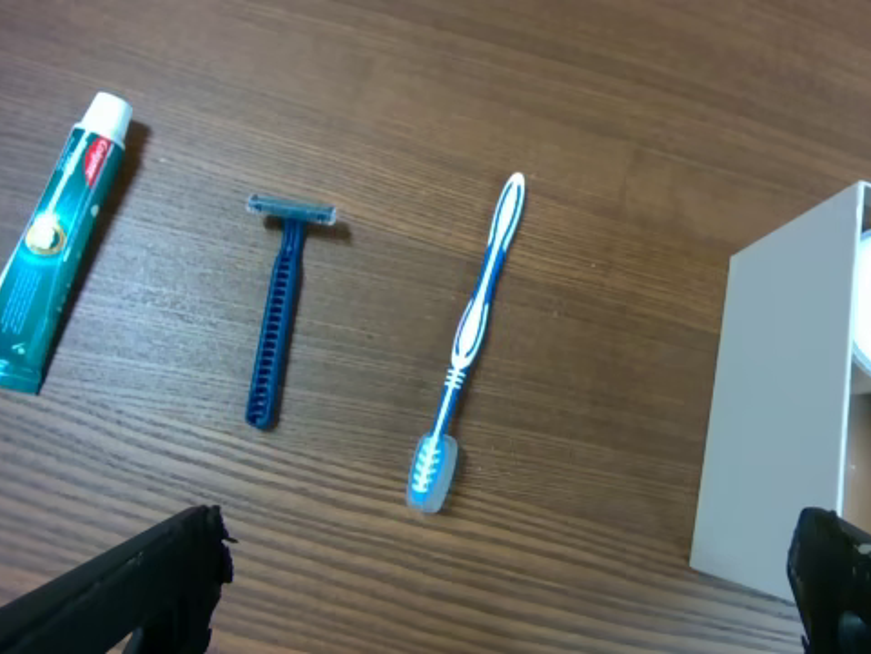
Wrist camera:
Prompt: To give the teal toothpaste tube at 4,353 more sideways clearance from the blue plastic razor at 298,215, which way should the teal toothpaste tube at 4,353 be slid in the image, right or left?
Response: left

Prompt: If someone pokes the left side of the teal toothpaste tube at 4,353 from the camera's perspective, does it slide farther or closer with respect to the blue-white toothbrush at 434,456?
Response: closer

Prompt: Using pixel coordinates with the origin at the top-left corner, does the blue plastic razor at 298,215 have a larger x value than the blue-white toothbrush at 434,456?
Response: no

